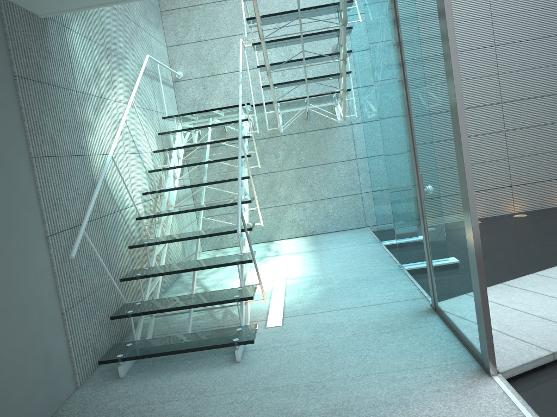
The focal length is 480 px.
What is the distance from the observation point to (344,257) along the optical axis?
4.40 metres

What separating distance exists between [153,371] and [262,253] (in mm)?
2601

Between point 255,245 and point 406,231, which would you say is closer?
point 406,231

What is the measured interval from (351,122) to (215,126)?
183 centimetres

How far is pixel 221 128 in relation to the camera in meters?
5.61

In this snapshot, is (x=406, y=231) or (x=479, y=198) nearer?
(x=406, y=231)

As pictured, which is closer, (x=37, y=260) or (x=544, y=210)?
(x=37, y=260)

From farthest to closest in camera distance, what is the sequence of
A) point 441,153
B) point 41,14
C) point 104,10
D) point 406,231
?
point 104,10 > point 406,231 > point 41,14 > point 441,153

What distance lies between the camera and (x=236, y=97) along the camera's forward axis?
557cm

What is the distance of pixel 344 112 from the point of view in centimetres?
455

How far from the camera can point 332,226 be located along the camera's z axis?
5.66 m

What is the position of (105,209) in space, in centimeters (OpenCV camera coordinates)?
(-114, 12, 319)

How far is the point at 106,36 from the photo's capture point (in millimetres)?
3686

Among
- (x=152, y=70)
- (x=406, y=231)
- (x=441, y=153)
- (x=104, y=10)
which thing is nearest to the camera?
(x=441, y=153)

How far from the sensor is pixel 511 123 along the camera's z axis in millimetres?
5306

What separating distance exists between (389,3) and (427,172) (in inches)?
41.0

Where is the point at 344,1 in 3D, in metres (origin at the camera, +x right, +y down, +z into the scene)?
(0.47, -1.34, 3.39)

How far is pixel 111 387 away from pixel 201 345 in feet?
1.60

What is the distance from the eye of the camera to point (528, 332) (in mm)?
2320

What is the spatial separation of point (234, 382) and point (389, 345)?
79 cm

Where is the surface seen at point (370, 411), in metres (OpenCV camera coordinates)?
(0.36, 0.85, 1.87)

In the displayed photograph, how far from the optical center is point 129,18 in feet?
14.2

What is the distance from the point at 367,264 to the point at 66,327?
2390mm
